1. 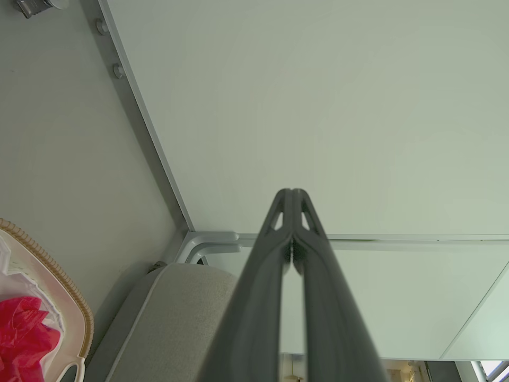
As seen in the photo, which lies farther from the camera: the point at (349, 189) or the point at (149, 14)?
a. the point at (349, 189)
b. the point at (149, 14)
a
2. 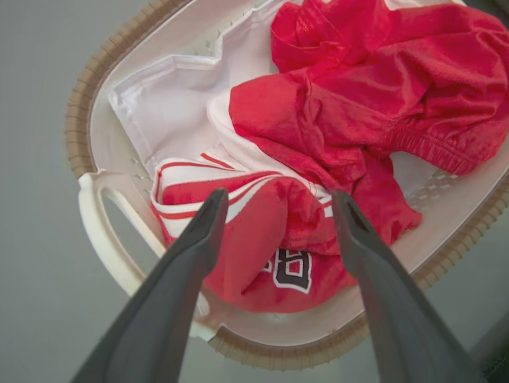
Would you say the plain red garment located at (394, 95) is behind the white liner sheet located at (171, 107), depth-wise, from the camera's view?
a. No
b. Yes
a
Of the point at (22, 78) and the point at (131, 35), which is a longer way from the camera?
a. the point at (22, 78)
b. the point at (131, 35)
a
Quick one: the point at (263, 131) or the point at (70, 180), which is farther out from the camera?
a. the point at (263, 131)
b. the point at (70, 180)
b
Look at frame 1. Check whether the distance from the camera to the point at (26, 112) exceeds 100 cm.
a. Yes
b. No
b
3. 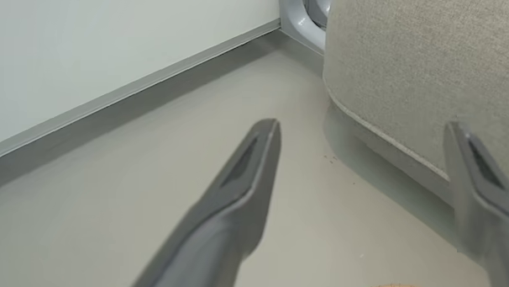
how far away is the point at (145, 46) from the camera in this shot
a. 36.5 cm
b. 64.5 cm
b
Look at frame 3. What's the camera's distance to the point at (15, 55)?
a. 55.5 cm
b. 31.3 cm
a
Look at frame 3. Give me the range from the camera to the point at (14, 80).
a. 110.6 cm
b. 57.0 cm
b
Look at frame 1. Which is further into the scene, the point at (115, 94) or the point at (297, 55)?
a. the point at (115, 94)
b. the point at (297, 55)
a
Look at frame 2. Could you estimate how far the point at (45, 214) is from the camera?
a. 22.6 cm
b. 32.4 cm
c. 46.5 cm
b
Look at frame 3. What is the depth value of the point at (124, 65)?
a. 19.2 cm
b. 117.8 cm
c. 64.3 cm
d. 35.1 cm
c
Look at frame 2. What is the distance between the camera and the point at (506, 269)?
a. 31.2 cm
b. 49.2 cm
a
